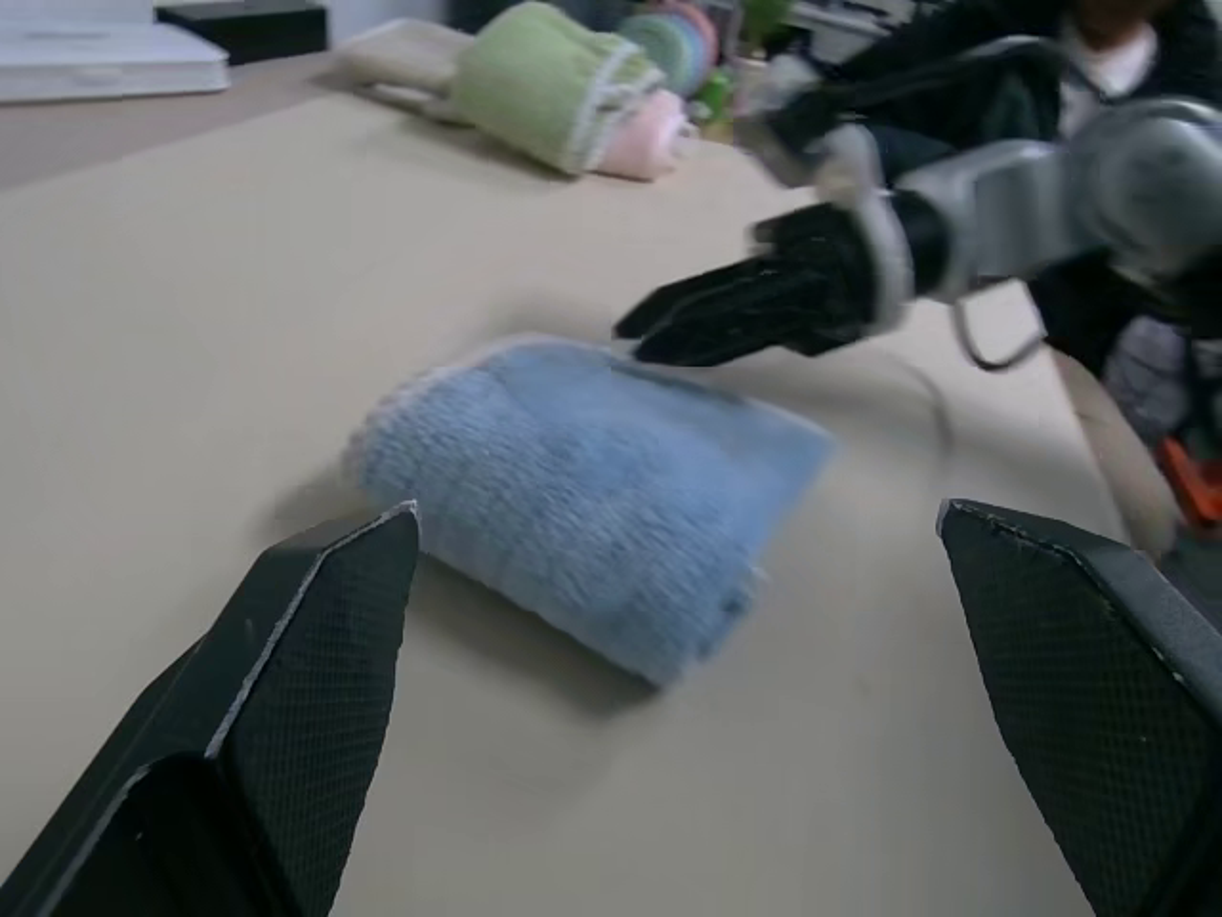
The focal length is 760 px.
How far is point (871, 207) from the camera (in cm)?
30.3
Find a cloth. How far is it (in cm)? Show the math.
Pixel: (545, 85)
Edges: (473, 46), (624, 121)
Apparent size = sqrt((624 - 473)^2 + (121 - 46)^2) = 169 px
Physical size ≈ 12.5 cm
Distance = focal length * physical size / apparent size = 760 * 12.5 / 169 = 56.2 cm
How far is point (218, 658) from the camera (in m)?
0.06
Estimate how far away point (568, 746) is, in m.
0.20
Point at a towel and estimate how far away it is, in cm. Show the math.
Pixel: (608, 491)
Edges: (408, 383), (755, 566)
Apparent size = sqrt((755 - 408)^2 + (566 - 383)^2) = 392 px
Physical size ≈ 11.8 cm
Distance = focal length * physical size / apparent size = 760 * 11.8 / 392 = 22.9 cm
